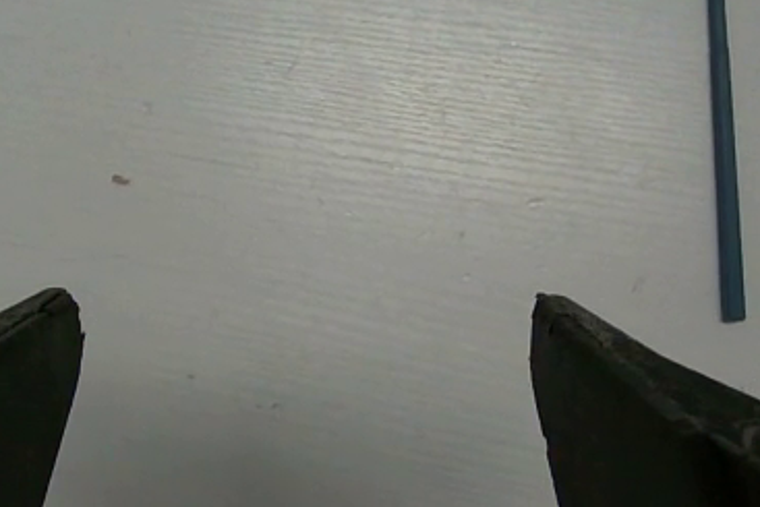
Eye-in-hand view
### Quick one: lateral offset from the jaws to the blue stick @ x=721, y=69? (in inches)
Probably 6.0 inches right.

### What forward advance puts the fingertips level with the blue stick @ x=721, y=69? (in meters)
Still 0.156 meters.

